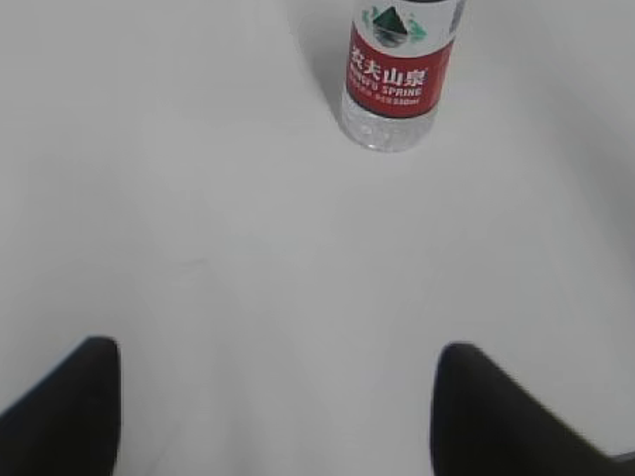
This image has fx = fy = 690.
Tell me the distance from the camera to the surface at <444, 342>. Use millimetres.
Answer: 376
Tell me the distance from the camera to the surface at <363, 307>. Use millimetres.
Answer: 385
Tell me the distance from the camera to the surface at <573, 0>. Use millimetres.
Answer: 554
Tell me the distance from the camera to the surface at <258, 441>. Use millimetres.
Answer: 340
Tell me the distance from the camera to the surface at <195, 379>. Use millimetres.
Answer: 355
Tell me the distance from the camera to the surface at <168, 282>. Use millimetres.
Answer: 387
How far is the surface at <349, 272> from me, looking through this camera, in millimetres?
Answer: 397
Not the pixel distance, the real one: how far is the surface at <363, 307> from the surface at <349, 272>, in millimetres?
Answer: 23
